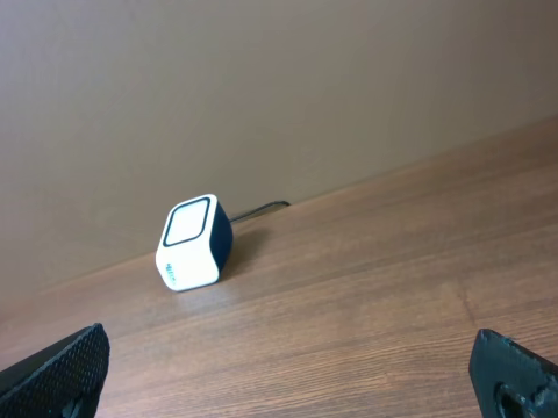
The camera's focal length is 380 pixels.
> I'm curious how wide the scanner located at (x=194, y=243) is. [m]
About 0.110 meters, judging by the image.
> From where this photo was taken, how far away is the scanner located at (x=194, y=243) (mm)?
Close to 510 millimeters.
